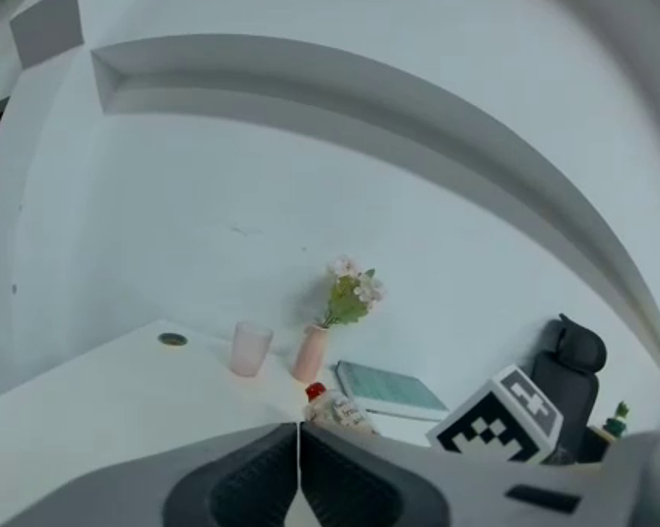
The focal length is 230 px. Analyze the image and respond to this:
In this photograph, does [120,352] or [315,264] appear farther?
[315,264]

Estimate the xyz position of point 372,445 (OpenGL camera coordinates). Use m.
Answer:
(0.019, -0.068, -0.072)

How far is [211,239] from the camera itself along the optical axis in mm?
554

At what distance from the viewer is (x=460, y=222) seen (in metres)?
0.637

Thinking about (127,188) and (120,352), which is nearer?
(120,352)

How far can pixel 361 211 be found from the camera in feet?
1.973

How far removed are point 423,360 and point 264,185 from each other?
2.114 feet

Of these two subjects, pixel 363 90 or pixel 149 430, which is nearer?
pixel 149 430

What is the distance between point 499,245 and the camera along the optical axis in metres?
0.656

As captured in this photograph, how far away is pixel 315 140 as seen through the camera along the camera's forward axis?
0.589 metres

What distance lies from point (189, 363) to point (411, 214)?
63.0cm

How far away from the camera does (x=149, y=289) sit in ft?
1.731

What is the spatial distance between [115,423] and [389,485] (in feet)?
1.070

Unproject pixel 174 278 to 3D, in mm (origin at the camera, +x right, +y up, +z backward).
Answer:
(-413, -28, -539)

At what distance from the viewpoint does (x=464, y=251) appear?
0.638 m

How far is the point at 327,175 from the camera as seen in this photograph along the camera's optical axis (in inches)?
23.31

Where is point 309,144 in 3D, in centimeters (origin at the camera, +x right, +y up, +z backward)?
(-4.7, 30.8, -58.7)

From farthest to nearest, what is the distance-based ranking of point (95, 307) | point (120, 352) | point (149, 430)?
point (95, 307), point (120, 352), point (149, 430)

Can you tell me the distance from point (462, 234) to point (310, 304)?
0.465m

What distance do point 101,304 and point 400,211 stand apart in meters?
0.912

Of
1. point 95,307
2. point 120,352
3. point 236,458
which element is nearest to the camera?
point 236,458

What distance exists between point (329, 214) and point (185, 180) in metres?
0.394

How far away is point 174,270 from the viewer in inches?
21.23
